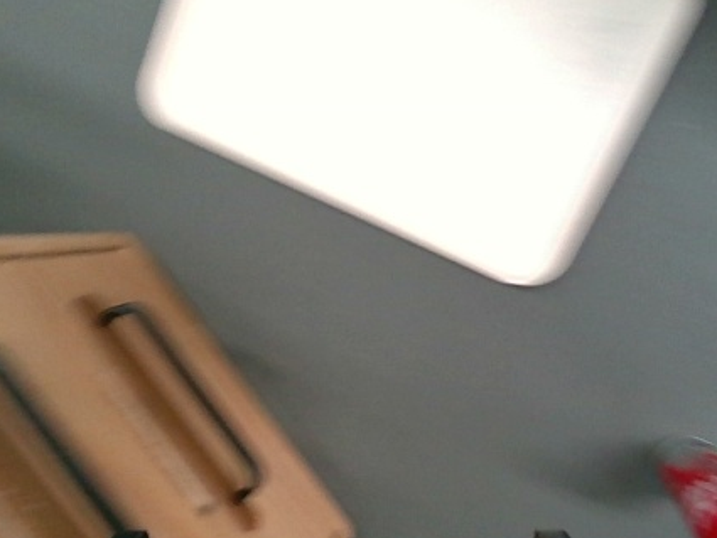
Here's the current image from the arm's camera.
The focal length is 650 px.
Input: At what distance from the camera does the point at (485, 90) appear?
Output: Approx. 53.3 centimeters.
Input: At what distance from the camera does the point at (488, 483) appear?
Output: Approx. 56.4 centimeters.
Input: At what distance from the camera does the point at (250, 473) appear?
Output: Approx. 48.2 centimeters.
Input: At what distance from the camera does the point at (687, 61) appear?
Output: Approx. 50.1 centimeters.
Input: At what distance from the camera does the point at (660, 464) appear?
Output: Approx. 52.6 centimeters.
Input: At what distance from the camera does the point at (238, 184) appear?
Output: Approx. 58.3 centimeters.
